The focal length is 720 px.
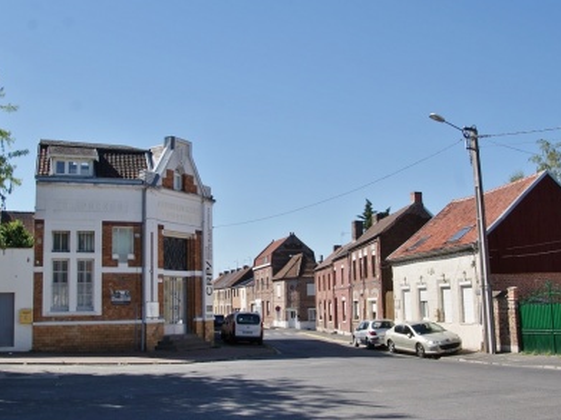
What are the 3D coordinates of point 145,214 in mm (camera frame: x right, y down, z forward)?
(-5785, 184, 30737)

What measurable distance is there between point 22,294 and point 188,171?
9.39 m

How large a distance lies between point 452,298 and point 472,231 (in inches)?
127

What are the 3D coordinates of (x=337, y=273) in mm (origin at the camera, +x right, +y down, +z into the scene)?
(4672, 5148, 58885)

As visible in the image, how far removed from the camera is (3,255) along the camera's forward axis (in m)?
29.4

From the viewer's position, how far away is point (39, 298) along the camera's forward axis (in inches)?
1158

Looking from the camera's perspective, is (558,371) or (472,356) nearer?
(558,371)

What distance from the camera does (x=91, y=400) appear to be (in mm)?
14066

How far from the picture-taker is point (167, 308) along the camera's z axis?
32.6 metres

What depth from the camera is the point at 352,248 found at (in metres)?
53.0

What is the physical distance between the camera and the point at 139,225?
30875 millimetres

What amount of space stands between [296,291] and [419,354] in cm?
4667

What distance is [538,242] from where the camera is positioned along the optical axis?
105 ft

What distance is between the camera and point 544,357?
2482 centimetres

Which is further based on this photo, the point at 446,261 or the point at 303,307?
the point at 303,307

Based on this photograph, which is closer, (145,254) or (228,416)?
(228,416)

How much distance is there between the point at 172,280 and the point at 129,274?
9.86 ft

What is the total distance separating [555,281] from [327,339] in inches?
806

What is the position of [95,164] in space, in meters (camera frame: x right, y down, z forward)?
(-8.11, -2.01, 31.34)

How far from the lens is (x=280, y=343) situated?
42.4 meters

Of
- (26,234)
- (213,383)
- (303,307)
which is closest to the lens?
(213,383)

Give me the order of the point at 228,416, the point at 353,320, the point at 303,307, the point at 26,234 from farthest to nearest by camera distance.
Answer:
the point at 303,307 → the point at 353,320 → the point at 26,234 → the point at 228,416

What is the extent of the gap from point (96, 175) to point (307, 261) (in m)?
49.3
